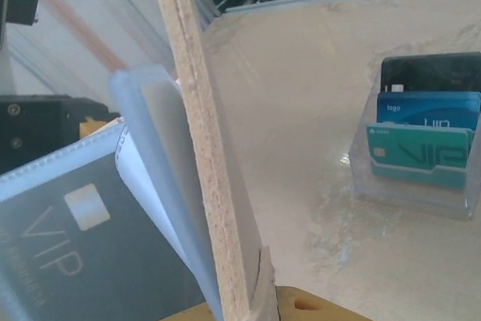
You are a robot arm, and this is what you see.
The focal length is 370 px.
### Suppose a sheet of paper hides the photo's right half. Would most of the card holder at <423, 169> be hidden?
yes

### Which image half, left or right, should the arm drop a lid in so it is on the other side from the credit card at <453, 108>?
left

